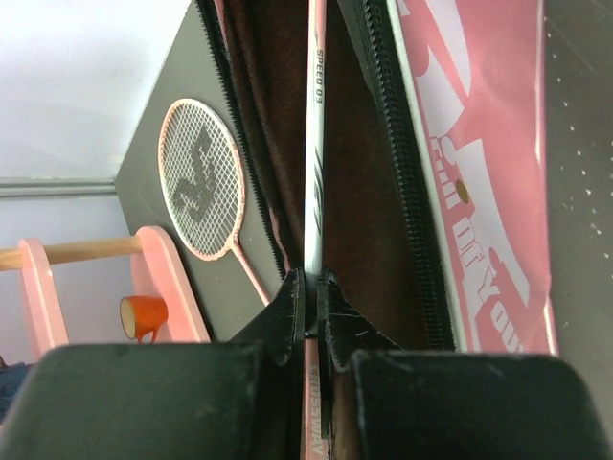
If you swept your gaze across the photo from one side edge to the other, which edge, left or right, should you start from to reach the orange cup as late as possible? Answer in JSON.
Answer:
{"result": "right"}
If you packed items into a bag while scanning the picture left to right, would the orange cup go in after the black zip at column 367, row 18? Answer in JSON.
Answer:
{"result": "no"}
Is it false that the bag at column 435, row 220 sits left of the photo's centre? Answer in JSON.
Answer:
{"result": "yes"}
